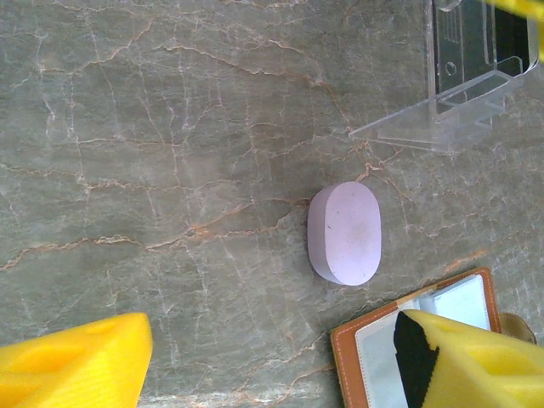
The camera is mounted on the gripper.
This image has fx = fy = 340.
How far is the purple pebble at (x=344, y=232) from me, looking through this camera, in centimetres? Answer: around 18.4 cm
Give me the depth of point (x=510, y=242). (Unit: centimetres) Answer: around 29.0 cm
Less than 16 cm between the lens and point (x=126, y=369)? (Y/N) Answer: Y
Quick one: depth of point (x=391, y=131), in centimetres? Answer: around 24.1 cm
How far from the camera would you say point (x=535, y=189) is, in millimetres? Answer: around 313 mm
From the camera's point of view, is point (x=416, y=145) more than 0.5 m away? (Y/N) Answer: N
